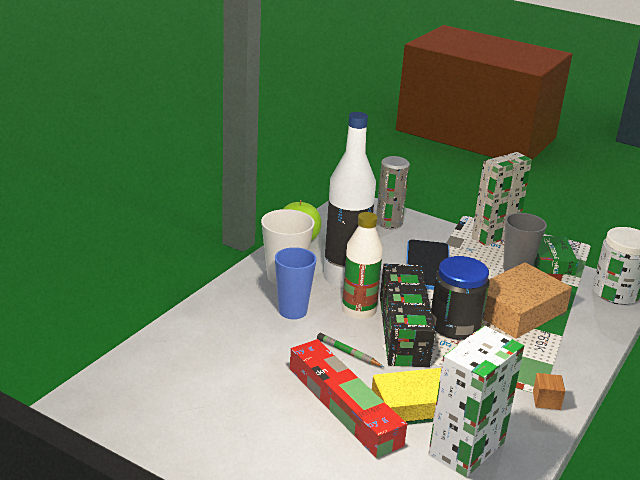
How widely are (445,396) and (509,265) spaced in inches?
20.67

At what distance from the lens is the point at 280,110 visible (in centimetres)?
407.1

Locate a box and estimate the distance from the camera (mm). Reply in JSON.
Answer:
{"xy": [500, 195], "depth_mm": 1676}

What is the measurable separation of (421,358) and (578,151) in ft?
8.912

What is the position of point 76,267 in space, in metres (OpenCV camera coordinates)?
(-0.756, 0.085, 2.829)

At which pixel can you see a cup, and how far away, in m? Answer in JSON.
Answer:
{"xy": [294, 281], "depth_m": 1.428}

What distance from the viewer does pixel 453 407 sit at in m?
1.152

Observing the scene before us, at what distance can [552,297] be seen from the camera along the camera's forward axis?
1.483m

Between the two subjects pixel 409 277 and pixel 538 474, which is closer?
pixel 538 474

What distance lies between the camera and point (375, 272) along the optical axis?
144.8cm

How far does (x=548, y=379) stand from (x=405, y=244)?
0.472 m

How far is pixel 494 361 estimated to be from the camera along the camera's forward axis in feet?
3.700

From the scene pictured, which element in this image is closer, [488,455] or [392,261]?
[488,455]

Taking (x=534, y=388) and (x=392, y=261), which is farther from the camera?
(x=392, y=261)

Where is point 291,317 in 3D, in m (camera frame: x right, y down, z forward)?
(-0.046, 0.125, 1.470)

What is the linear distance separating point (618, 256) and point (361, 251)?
44.5 cm

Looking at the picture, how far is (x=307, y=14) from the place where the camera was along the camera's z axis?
17.854 feet

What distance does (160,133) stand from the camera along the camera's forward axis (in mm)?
3771

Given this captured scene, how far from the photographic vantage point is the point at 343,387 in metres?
1.263
